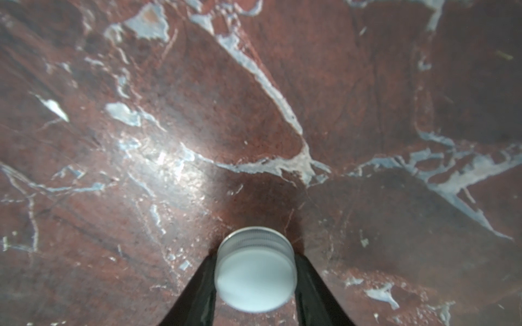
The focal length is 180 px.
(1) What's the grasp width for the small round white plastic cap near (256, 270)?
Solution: 3.7 centimeters
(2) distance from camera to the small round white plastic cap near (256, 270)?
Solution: 8.1 centimeters
